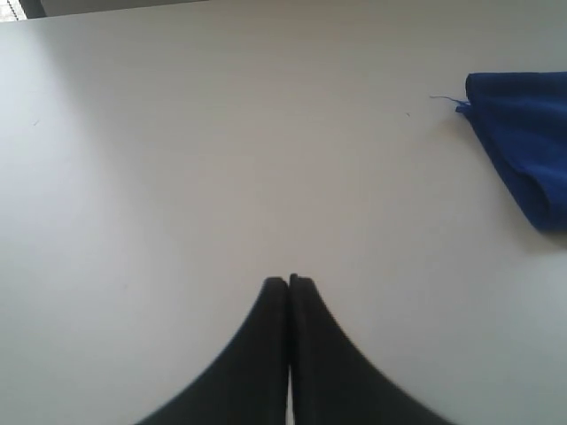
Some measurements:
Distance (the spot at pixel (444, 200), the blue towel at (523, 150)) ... 0.076 meters.
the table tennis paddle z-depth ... Not in this picture.
